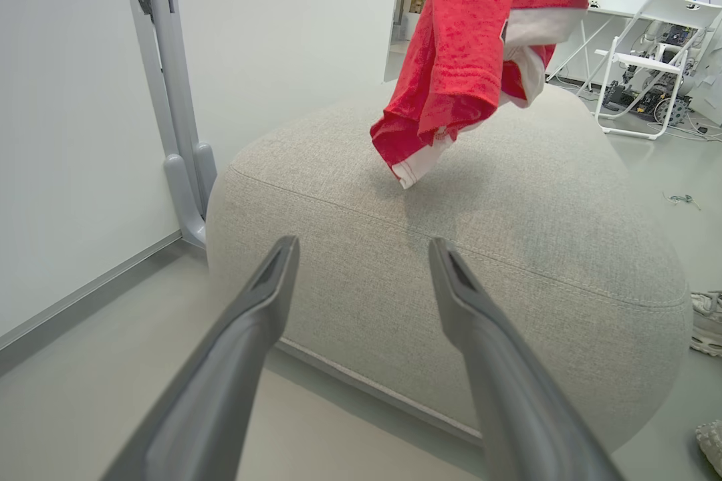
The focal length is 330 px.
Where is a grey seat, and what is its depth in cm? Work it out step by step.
Pixel: (524, 196)
Edges: (207, 230), (684, 279)
Size in pixels = √((684 - 207)² + (279 - 230)²) = 480 px
Physical size ≈ 51.2 cm
Depth = focal length · physical size / size in pixels = 330 · 51.2 / 480 = 35.2 cm
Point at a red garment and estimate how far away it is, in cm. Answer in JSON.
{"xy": [479, 51], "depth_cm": 20.8}
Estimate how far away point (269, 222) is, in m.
0.365
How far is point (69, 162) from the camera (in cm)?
45.3
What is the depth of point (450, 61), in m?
0.212
